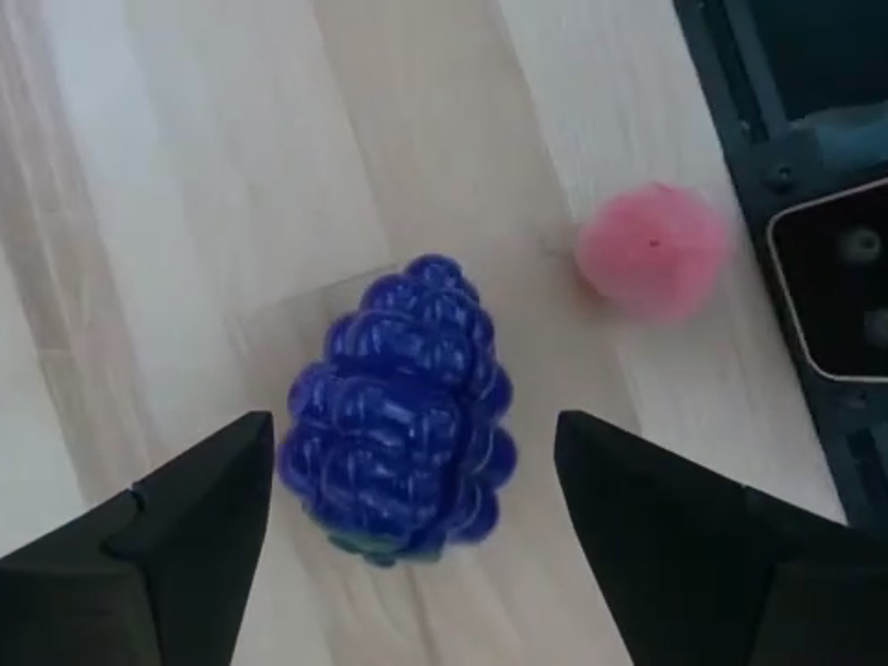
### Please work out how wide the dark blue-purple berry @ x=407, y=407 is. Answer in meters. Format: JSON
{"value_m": 0.051}

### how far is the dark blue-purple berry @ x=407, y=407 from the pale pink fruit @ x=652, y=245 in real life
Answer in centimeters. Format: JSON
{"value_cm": 6.6}

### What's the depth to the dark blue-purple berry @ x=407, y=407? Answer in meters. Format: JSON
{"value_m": 0.111}

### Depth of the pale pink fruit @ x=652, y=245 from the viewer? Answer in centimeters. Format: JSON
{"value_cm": 12.9}

